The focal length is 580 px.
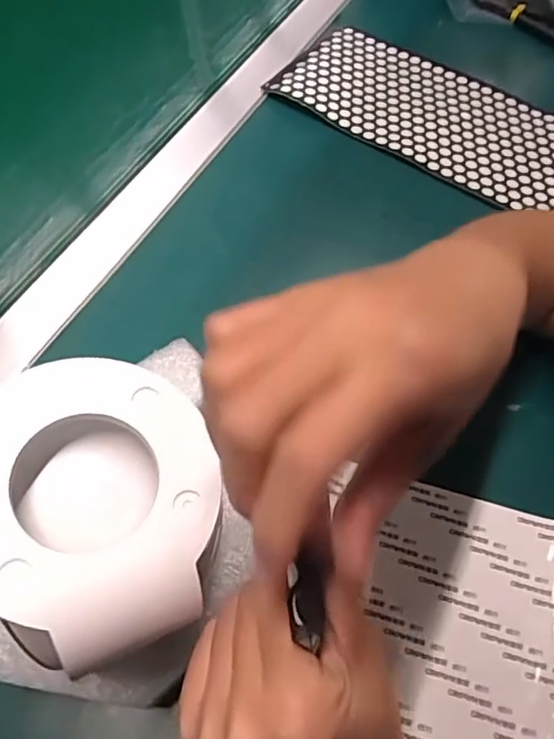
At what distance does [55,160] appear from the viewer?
1512 millimetres

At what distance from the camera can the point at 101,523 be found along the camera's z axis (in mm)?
216

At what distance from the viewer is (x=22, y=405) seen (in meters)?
0.206

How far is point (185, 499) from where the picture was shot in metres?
0.209

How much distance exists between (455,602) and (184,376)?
7.71 inches

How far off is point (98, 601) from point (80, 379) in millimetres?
77

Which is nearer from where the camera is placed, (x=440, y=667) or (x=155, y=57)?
(x=440, y=667)

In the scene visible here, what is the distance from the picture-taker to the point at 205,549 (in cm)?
20.4

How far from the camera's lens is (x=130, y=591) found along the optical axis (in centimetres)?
19.4

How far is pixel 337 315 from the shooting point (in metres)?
0.157

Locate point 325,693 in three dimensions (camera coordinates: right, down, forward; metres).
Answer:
(0.015, 0.097, 0.175)

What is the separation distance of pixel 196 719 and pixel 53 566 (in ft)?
0.232

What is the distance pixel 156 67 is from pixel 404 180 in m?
1.118

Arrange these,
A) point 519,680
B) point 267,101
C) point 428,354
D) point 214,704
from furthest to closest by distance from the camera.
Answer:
point 267,101
point 519,680
point 214,704
point 428,354

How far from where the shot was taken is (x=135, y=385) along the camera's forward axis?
22.2 centimetres

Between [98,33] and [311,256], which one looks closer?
[311,256]

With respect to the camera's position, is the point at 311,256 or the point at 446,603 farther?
the point at 311,256

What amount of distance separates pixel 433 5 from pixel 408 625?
610mm

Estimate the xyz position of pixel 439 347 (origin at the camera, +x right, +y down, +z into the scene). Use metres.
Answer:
(0.041, -0.006, 0.145)

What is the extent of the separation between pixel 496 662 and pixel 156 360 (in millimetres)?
246

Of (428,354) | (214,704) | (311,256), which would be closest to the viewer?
(428,354)

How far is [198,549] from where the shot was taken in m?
0.203

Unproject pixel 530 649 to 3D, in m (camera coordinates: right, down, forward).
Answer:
(0.134, 0.147, 0.304)
